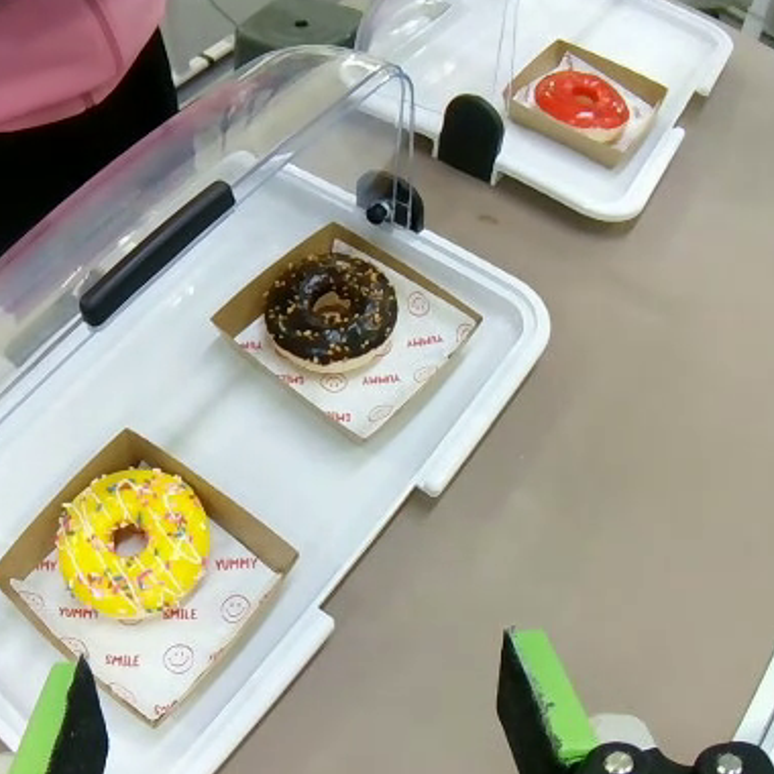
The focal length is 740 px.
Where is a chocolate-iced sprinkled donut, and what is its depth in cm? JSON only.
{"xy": [330, 308], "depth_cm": 50.2}
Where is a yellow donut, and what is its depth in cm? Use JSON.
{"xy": [149, 502], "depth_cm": 43.4}
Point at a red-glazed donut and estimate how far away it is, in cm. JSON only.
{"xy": [579, 100], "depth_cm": 59.8}
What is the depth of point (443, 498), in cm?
46.7
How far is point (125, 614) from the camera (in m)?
0.41
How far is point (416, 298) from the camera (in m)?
0.52
